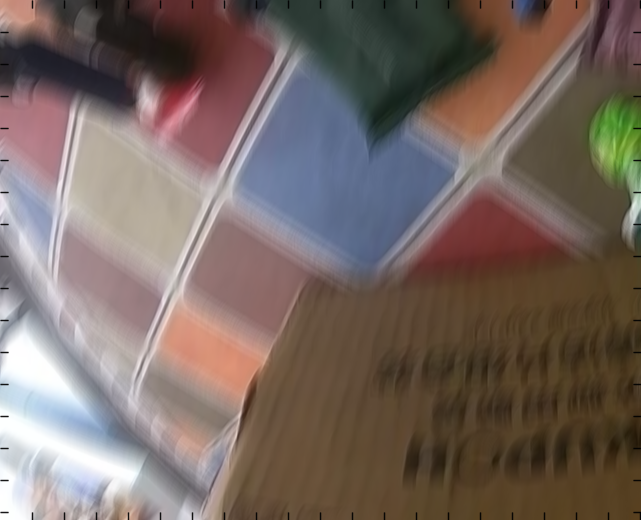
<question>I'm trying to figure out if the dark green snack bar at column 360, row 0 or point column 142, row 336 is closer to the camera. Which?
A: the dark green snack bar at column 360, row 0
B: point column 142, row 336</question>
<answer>A</answer>
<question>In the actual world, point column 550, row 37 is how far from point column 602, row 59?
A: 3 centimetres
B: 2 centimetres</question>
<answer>B</answer>
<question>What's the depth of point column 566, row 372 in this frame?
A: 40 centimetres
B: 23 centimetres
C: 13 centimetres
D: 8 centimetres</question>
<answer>C</answer>
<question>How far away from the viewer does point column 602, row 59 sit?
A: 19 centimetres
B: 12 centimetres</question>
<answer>B</answer>
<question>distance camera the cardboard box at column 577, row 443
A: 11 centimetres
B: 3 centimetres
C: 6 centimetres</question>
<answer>A</answer>
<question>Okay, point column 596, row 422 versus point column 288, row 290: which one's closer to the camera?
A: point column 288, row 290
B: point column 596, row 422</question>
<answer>B</answer>
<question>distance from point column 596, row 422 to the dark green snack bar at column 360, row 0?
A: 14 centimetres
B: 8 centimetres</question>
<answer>A</answer>
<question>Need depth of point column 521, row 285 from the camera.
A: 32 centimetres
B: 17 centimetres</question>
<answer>B</answer>
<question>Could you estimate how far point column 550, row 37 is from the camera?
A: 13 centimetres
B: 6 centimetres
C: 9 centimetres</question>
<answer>A</answer>
